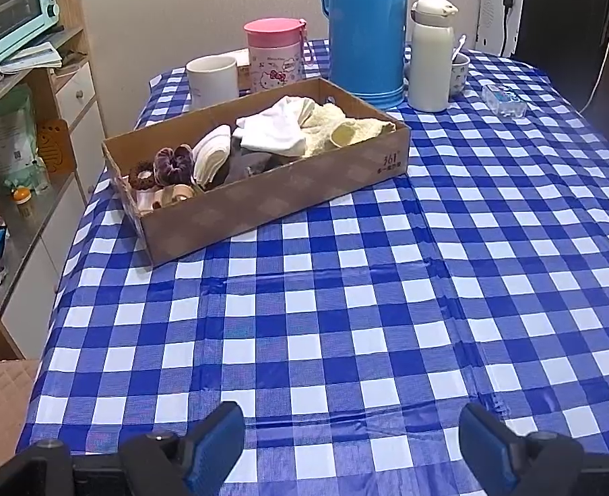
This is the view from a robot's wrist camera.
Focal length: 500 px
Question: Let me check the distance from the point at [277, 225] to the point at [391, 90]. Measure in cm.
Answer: 36.8

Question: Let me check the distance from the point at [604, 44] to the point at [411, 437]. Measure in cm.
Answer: 127.7

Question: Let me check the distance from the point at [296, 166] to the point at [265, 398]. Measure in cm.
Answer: 25.5

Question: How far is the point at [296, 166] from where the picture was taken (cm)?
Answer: 53.3

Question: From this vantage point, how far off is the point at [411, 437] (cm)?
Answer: 34.6

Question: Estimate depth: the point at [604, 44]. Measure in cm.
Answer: 111.7

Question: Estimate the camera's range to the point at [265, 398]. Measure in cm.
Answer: 38.2

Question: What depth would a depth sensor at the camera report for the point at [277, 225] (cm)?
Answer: 55.6

